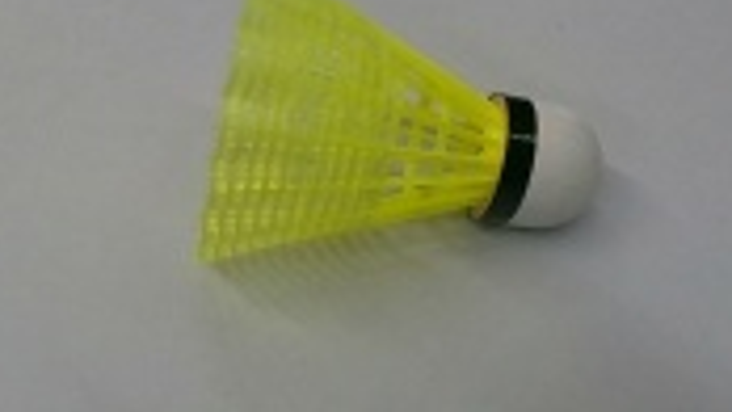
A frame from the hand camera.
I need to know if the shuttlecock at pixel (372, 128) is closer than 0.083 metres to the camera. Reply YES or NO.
NO
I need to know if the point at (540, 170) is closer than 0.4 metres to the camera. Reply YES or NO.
YES
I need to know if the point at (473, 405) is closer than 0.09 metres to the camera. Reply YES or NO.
NO
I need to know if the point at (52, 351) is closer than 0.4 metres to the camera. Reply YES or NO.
YES
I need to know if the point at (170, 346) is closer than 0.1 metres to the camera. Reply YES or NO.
NO
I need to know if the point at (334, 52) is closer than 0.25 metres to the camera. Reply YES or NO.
YES
